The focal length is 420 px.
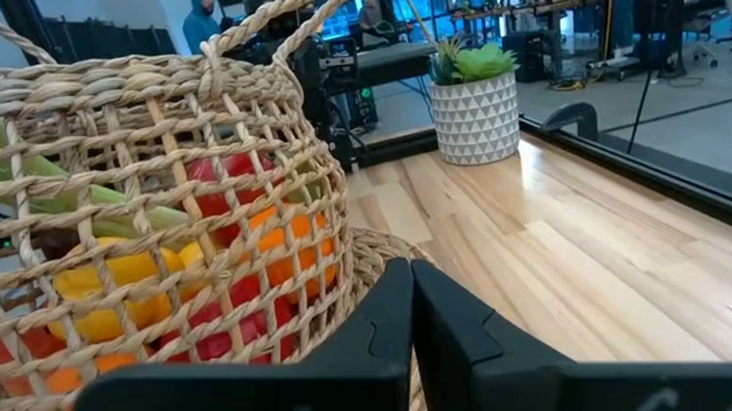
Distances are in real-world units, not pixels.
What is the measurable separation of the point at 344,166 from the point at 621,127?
2894mm

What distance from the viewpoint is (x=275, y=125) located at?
290 mm

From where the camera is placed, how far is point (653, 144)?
2548mm

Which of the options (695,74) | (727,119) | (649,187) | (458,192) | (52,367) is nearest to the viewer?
(52,367)

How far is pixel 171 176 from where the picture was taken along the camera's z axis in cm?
23.6

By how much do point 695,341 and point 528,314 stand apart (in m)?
0.11

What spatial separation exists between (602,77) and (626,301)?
462.8 centimetres

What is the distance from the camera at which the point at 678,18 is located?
143.78 inches

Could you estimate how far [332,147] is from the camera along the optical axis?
0.74m

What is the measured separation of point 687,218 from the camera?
0.40 metres

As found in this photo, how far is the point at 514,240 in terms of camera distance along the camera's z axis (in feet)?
1.42

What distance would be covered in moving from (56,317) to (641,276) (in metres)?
0.40

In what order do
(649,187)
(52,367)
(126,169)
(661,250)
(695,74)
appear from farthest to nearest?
(695,74), (649,187), (661,250), (126,169), (52,367)

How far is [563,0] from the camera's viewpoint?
13.993 feet

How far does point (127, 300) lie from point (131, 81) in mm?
117

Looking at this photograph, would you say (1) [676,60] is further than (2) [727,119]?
Yes

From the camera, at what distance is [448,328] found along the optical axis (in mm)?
71

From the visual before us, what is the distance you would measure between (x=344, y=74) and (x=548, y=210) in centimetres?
32.0

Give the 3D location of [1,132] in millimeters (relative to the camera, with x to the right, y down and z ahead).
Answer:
(-176, -35, 206)

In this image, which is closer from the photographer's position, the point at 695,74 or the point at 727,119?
the point at 727,119

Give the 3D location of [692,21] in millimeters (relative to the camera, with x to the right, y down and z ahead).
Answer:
(2987, -1685, 3738)

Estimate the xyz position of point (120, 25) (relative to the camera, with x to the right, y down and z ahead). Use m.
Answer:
(-2.394, -1.758, 4.107)

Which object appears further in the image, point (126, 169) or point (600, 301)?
point (600, 301)
